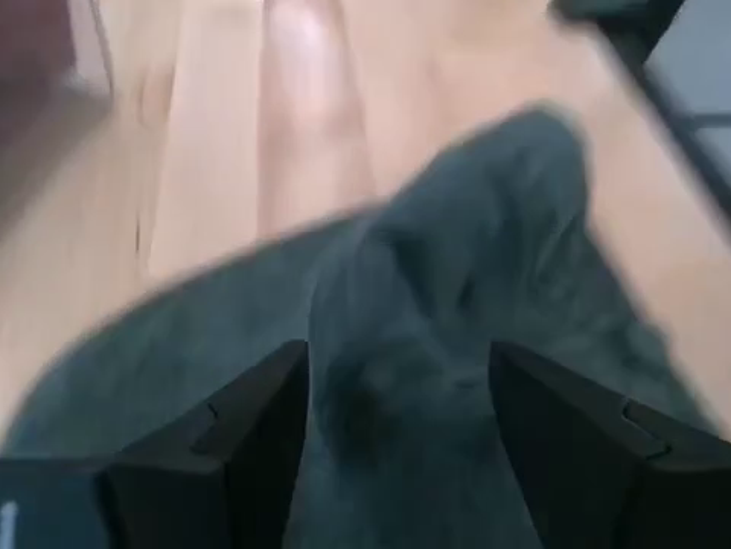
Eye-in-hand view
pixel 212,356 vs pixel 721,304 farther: pixel 721,304
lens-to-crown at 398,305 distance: 6.5 inches
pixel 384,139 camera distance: 9.6 inches
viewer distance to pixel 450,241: 7.1 inches
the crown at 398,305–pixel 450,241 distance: 1.3 inches
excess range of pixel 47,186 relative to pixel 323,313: 1.9 inches
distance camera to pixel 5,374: 6.3 inches
